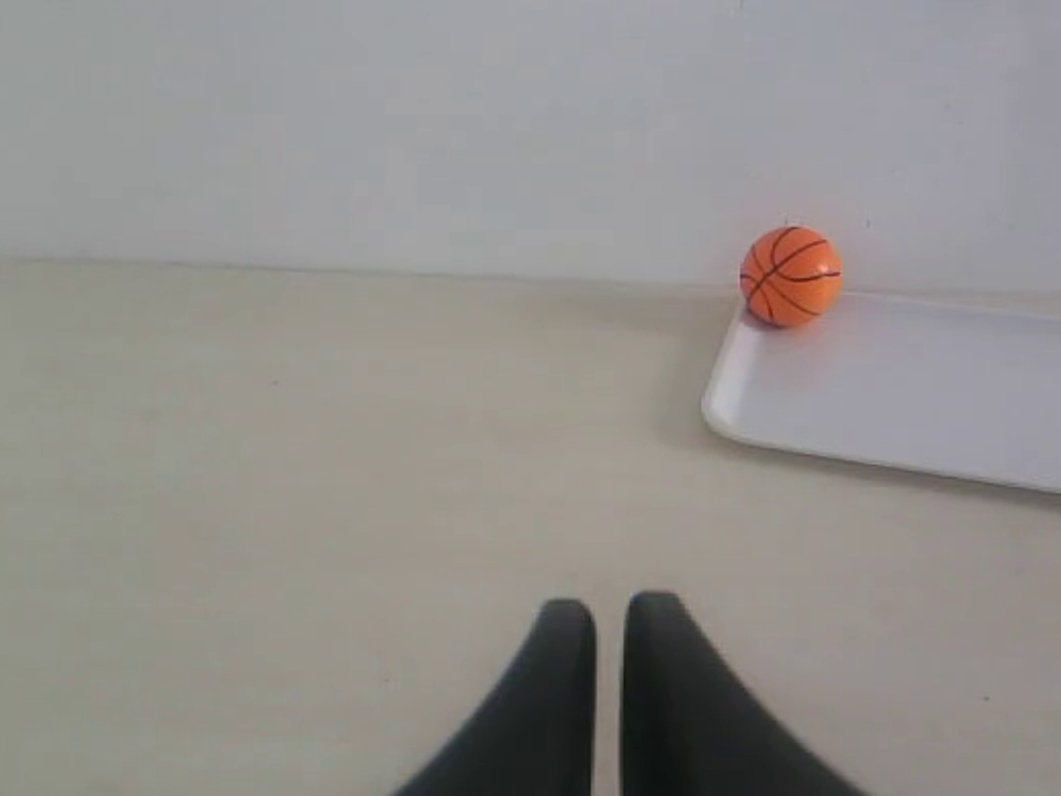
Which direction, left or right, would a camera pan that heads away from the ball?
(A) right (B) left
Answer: B
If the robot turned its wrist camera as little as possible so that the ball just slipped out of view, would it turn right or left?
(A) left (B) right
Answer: A
